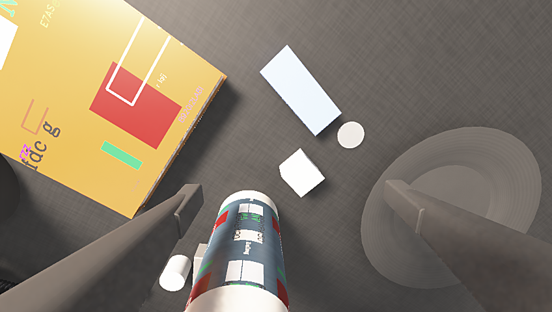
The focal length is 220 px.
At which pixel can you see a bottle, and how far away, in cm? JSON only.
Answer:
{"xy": [242, 260], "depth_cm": 11.5}

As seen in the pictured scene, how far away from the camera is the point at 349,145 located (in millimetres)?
186

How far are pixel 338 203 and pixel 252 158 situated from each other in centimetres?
9.0

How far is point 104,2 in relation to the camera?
129 mm

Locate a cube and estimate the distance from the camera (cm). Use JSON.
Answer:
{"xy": [301, 173], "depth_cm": 16.7}

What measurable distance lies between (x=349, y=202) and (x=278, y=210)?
67mm

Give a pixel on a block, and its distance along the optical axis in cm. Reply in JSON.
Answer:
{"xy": [300, 91], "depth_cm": 15.9}

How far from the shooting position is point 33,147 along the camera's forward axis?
0.151 meters

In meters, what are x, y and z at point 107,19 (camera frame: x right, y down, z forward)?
(-0.101, -0.082, 0.132)

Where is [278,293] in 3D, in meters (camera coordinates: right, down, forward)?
(0.001, 0.067, 0.107)

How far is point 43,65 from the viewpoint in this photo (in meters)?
0.137

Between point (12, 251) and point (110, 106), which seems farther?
point (12, 251)

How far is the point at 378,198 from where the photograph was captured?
7.50 inches

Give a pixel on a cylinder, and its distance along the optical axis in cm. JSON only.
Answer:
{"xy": [175, 273], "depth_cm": 19.2}

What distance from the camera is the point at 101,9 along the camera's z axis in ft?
0.427

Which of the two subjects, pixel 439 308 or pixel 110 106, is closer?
pixel 110 106

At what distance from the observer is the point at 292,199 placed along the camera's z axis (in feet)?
0.657

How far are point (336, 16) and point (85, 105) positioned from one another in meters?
0.183

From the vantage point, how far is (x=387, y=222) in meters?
0.204

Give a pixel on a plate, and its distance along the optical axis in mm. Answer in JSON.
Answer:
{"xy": [457, 179], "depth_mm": 200}

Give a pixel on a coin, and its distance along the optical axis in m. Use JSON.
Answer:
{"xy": [350, 134], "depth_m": 0.183}

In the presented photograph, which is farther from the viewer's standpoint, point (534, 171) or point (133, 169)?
point (534, 171)

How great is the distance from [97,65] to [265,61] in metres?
0.109
